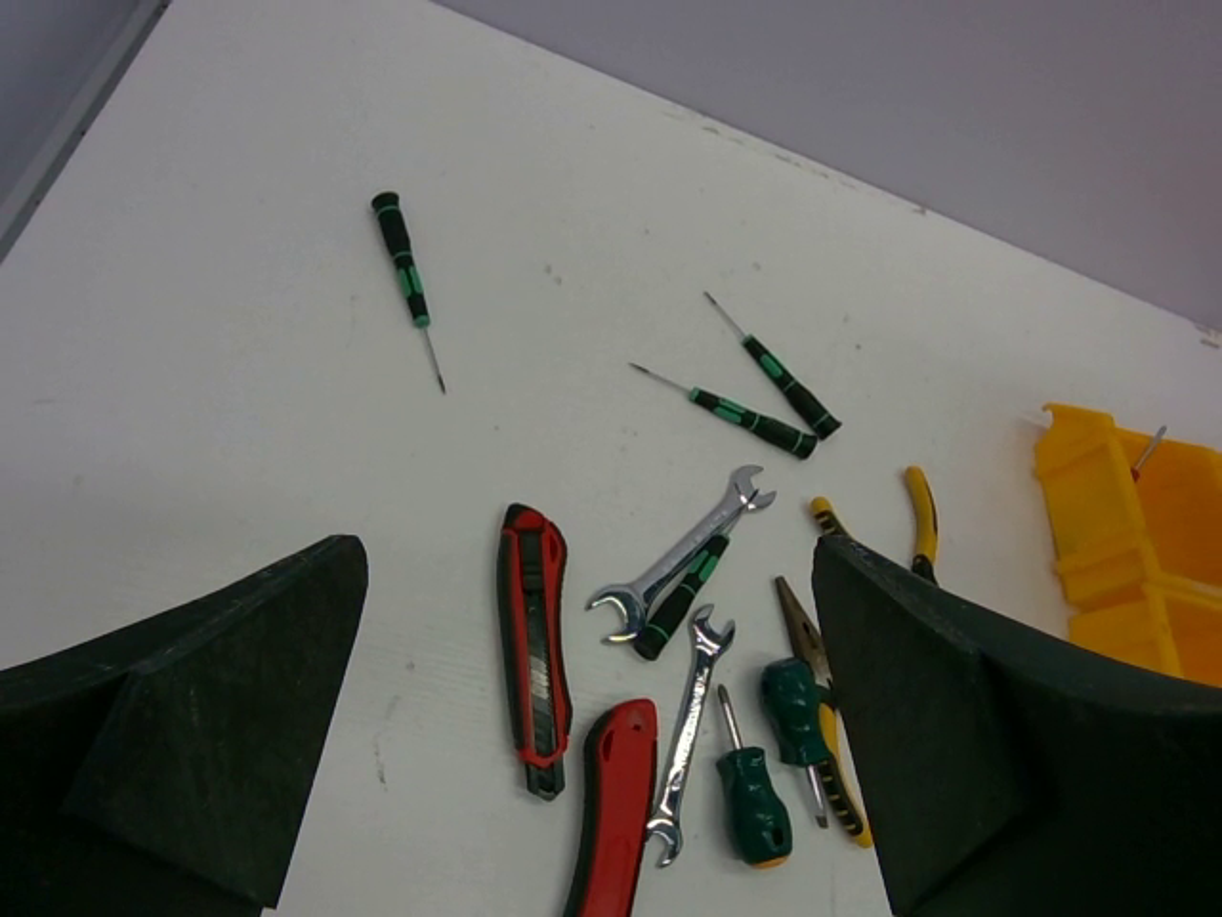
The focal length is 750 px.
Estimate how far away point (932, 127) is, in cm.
66.5
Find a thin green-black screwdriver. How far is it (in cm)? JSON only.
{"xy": [808, 405], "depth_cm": 55.4}
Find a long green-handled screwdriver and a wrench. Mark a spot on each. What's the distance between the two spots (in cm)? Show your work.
Long green-handled screwdriver: pixel (778, 434), depth ~ 53.1 cm
Wrench: pixel (711, 644), depth ~ 45.5 cm
Offset in the image plane ~ 14.3 cm
Depth offset = 53.1 - 45.5 = 7.6 cm
Distance = sqrt(offset in the image plane**2 + depth offset**2) = sqrt(14.3**2 + 7.6**2) = 16.2 cm
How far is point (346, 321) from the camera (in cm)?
45.9
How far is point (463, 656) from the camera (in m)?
0.403
